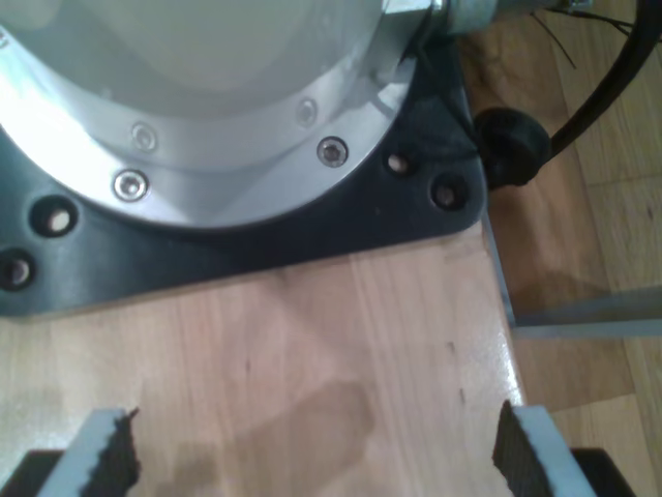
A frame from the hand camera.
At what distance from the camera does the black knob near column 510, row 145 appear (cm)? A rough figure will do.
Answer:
Depth: 19 cm.
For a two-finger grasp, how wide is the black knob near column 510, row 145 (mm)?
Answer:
20 mm
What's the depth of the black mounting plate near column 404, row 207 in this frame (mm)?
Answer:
Around 188 mm.
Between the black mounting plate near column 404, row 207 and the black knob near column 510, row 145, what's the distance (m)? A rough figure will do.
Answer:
Straight line: 0.04 m.
